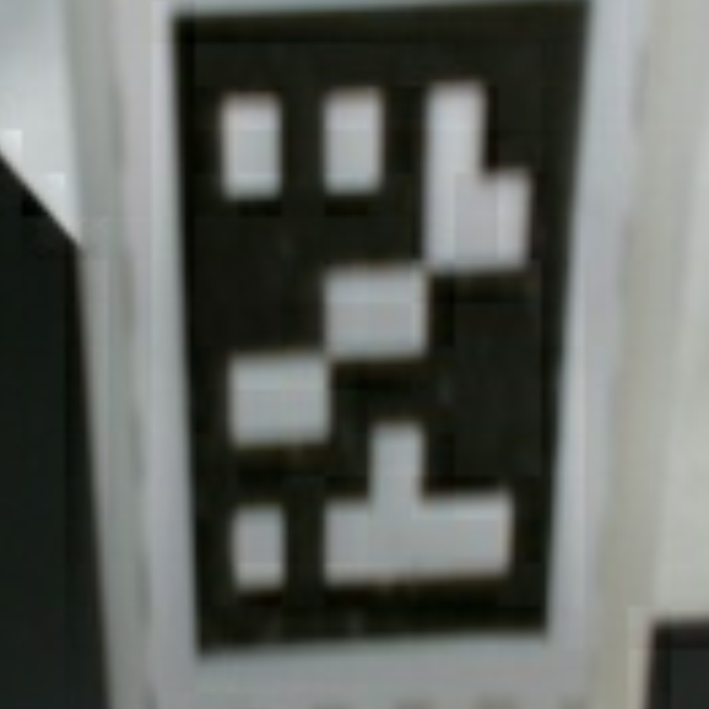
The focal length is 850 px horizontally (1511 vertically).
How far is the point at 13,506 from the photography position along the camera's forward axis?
22.2 centimetres

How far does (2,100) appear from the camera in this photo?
0.687ft

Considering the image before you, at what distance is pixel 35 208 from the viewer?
212 millimetres

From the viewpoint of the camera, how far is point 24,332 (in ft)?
0.710

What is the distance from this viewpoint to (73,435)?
21.8 cm

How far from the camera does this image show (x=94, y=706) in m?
0.225
